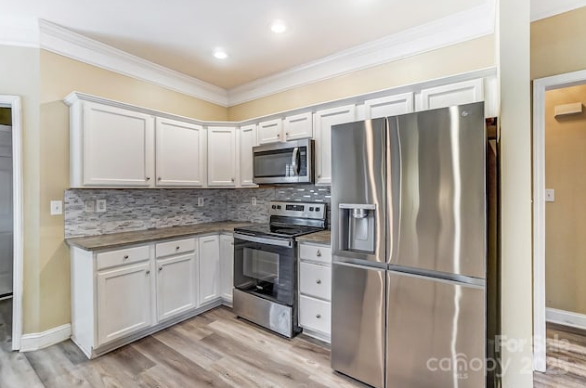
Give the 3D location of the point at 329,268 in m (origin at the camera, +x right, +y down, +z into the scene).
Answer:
(0.31, 0.63, 2.42)

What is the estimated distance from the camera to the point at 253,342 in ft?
8.42

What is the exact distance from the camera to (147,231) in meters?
3.09

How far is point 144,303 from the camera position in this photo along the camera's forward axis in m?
2.60

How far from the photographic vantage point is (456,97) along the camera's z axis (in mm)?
2148

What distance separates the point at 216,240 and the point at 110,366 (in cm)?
141

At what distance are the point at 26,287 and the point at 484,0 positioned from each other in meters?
4.36

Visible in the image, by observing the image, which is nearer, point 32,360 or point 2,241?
point 32,360

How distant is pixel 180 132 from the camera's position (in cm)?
322

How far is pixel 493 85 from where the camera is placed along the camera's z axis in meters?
2.03

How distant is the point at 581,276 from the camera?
277cm

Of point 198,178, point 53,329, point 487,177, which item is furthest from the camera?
point 198,178

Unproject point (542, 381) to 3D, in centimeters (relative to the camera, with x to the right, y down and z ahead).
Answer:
(179, 134, 205)

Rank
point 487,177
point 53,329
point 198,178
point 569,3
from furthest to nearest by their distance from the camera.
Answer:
point 198,178, point 53,329, point 569,3, point 487,177

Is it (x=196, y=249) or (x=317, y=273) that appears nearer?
(x=317, y=273)

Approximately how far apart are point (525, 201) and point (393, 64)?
179cm

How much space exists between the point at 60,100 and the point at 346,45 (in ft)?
8.93

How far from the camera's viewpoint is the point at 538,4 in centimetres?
211

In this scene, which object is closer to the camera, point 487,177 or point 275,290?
point 487,177

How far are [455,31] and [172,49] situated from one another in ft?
8.65

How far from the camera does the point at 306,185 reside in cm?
321

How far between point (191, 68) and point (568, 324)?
4754mm

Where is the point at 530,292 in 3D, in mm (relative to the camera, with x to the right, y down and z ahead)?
(1293, 538, 1560)
